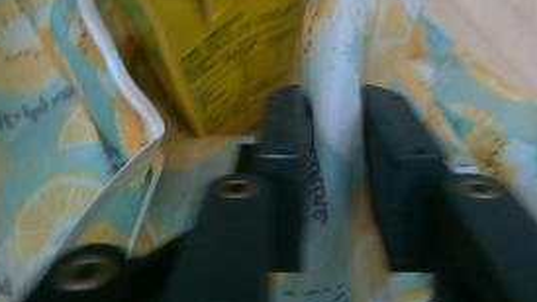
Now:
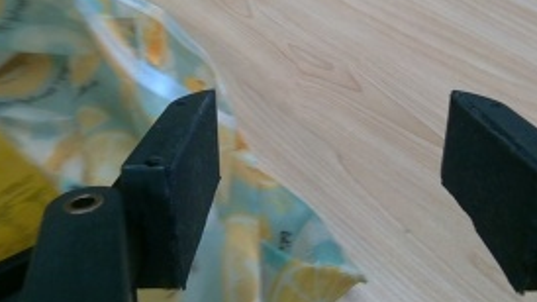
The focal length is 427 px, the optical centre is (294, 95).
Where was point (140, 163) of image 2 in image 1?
on the gripper
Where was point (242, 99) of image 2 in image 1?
out of view
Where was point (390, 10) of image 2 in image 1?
out of view
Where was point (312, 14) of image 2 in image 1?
out of view
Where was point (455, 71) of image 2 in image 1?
out of view
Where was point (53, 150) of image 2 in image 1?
hidden
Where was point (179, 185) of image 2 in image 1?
on the gripper
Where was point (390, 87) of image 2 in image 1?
out of view
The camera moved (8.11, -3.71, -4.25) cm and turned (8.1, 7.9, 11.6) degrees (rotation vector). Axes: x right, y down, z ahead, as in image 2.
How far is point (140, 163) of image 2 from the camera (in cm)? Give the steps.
Match in image 1: it moves with the camera, so can't triangulate
Depth ~ 7.2 cm
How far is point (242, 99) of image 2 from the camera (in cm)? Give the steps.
Match in image 1: out of view, so can't triangulate
Depth ~ 27.2 cm
